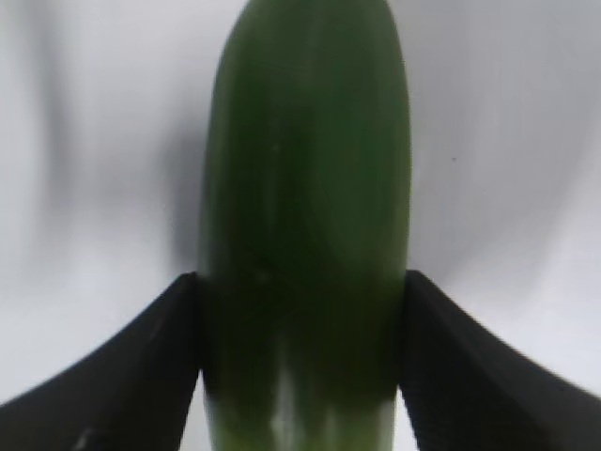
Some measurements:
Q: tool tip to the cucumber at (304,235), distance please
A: 0.038 metres
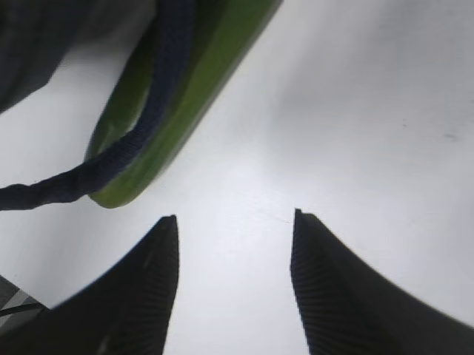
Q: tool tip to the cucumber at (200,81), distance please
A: 0.089 metres
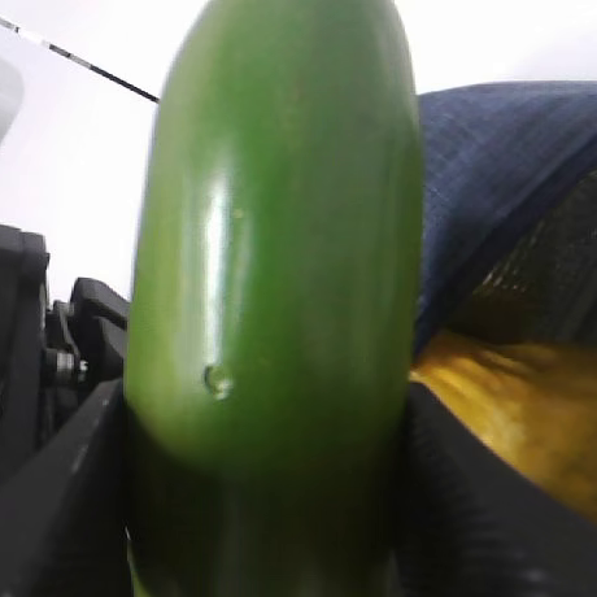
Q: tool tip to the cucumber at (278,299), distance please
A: 0.044 metres
